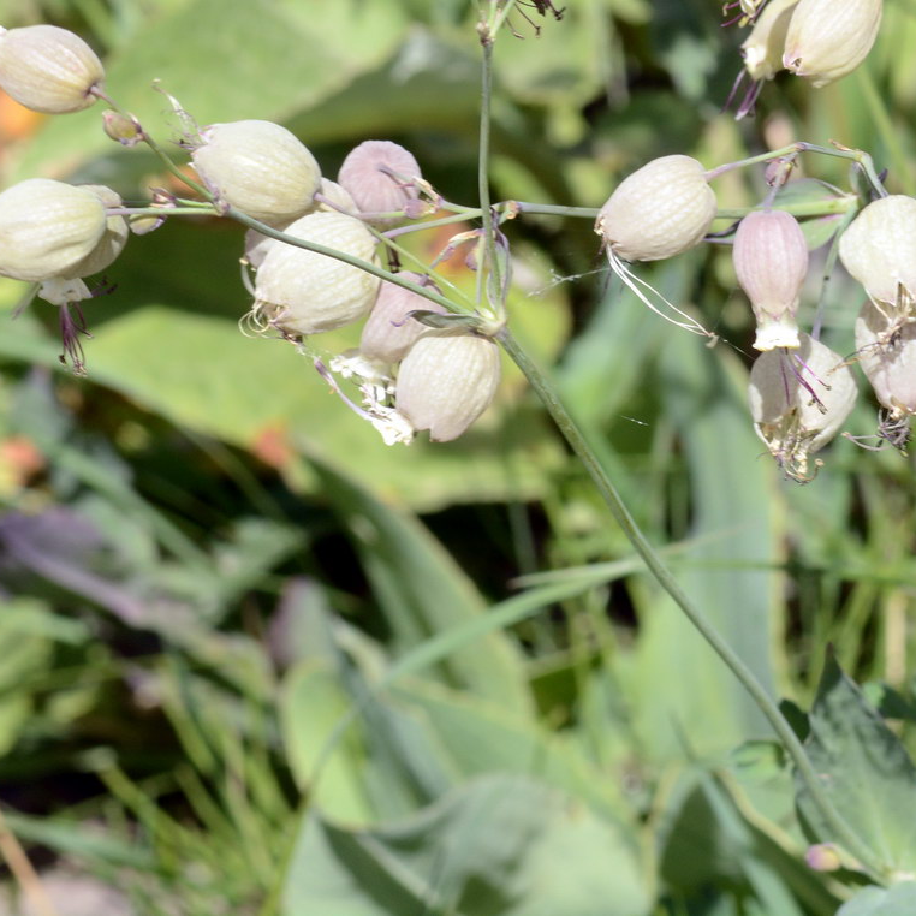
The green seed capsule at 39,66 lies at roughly 25.4 cm from the camera.
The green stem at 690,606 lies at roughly 25.8 cm from the camera.
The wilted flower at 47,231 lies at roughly 24.3 cm from the camera.
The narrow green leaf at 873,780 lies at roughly 29.8 cm from the camera.
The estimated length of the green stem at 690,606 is 7.5 cm.
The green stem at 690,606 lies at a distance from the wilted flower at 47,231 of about 8.2 cm.
